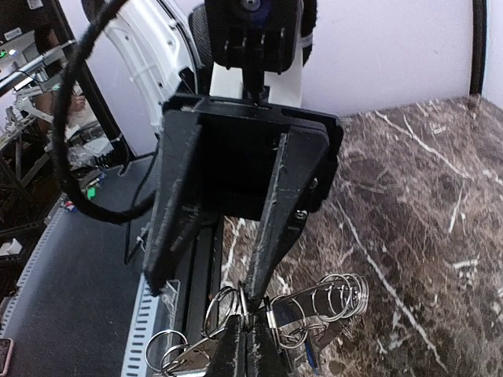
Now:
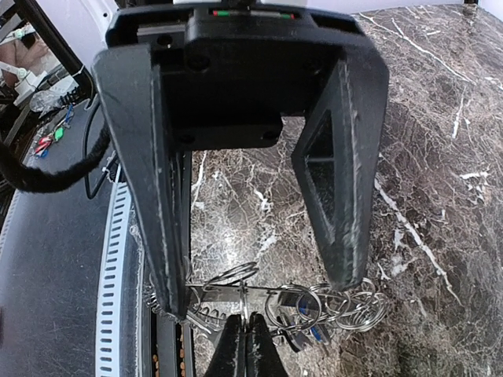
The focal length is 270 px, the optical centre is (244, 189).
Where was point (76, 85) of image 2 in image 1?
[111, 148]
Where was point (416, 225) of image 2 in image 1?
[411, 309]
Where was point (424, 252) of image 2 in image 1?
[417, 331]
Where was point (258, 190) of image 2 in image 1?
[280, 276]
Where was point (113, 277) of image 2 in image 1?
[142, 337]
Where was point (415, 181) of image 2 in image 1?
[413, 271]
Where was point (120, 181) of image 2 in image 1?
hidden
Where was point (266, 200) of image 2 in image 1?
[287, 285]
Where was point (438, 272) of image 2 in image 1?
[429, 347]
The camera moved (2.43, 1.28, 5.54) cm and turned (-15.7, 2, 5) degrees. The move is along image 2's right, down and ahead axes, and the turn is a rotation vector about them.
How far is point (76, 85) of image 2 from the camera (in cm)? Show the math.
In image 1: (111, 148)
Lens distortion: too large to triangulate
Depth ≈ 59.4 cm
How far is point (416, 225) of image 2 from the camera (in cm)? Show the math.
In image 1: (411, 309)
Lens distortion: too large to triangulate
Depth ≈ 21.3 cm
